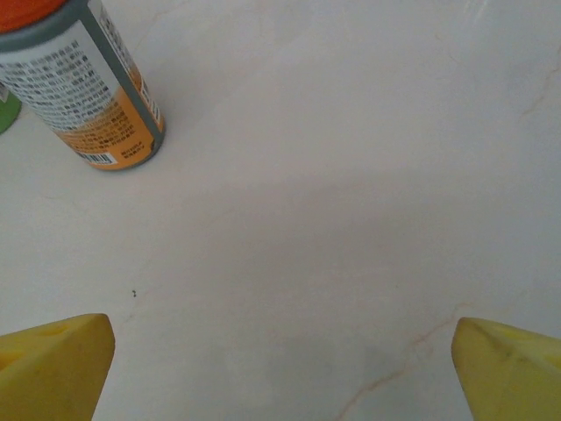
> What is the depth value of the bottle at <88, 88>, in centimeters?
14.3
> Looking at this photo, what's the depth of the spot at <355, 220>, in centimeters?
17.5
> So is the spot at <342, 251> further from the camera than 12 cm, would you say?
Yes
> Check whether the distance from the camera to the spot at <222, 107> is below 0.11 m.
No
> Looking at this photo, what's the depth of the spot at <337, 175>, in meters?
0.186
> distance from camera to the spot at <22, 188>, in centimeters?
19.3
